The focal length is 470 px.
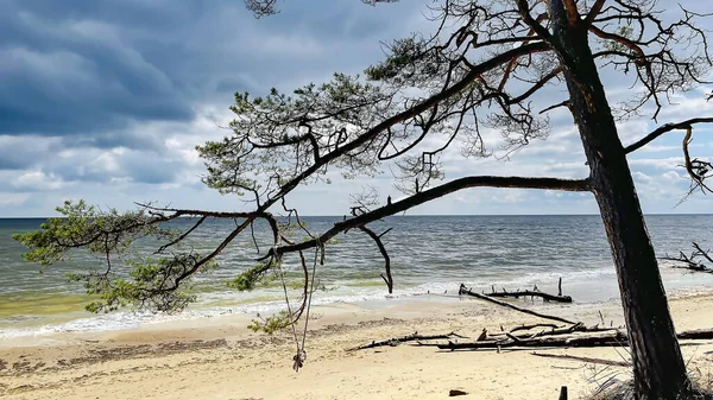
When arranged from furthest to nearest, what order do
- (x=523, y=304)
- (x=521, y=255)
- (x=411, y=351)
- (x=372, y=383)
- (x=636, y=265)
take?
1. (x=521, y=255)
2. (x=523, y=304)
3. (x=411, y=351)
4. (x=372, y=383)
5. (x=636, y=265)

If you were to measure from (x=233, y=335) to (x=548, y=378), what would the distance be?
9.22 metres

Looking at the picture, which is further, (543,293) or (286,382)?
(543,293)

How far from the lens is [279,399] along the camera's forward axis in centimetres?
716

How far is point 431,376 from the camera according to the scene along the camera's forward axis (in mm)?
7312

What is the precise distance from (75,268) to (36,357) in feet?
63.9

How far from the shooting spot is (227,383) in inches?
347

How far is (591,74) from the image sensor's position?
12.6 ft

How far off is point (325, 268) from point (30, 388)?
58.4 feet

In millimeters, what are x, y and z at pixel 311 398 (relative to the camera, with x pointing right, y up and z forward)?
(-651, -2900, 6910)

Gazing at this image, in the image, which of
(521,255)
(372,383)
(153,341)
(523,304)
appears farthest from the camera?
(521,255)

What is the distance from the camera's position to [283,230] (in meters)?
5.34

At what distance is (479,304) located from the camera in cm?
1708

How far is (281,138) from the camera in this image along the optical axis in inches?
212

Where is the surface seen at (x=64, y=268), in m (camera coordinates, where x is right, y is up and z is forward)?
(-16.92, -4.00, 27.42)

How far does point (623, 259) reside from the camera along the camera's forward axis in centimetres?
356

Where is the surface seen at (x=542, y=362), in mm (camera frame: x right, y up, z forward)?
(2818, -2467, 7164)

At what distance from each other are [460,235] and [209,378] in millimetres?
53447

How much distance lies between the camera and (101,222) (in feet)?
16.1

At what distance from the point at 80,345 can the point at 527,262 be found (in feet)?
85.3

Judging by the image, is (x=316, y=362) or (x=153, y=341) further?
(x=153, y=341)

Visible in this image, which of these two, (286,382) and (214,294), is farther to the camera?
(214,294)

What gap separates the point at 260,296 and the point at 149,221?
13.9m
